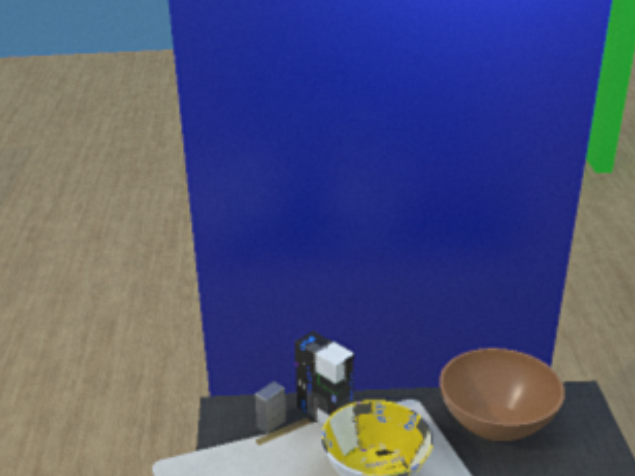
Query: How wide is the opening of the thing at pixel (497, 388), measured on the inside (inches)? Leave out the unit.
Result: 6.1
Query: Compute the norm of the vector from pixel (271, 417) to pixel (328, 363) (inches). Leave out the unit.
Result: 4.7
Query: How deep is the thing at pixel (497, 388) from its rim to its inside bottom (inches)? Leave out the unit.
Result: 2.6
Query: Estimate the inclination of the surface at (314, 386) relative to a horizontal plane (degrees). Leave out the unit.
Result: 90
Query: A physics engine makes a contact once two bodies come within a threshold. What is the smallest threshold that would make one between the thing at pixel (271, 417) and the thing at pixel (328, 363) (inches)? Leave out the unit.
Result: 1.2
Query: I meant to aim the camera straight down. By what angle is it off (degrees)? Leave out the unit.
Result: 60
